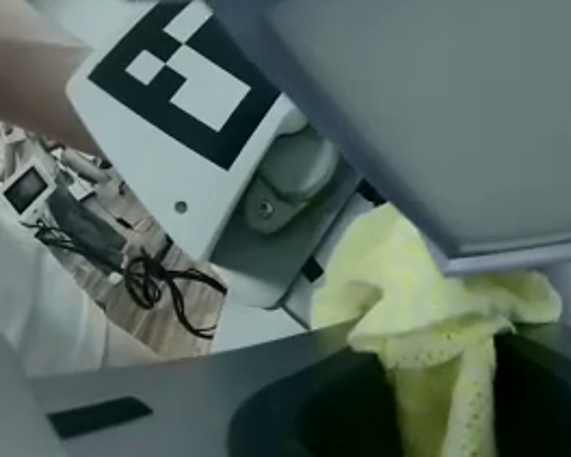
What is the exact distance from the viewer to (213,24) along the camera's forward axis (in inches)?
3.96

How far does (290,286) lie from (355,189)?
4.3 cm

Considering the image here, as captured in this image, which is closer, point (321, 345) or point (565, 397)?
point (565, 397)

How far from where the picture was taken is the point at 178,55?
99 millimetres

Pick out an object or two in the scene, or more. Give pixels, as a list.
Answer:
- shade (492, 9)

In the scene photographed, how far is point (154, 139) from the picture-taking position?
0.10 m

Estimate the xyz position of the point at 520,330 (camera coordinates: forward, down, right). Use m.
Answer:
(0.074, 0.032, 0.060)

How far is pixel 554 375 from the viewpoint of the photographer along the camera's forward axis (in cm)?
5.7

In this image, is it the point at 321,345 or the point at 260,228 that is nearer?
the point at 321,345

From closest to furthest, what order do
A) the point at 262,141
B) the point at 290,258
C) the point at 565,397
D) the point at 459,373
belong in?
the point at 565,397
the point at 459,373
the point at 262,141
the point at 290,258

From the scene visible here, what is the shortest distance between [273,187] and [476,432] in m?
0.10

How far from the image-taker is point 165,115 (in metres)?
0.10

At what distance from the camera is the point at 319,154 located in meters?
0.12

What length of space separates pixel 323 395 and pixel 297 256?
5.5cm

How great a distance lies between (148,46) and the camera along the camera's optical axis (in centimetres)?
9.8

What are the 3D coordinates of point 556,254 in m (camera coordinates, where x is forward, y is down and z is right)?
(0.038, 0.006, 0.039)

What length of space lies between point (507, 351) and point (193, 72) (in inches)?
4.73

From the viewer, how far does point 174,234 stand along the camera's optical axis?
9.7 cm
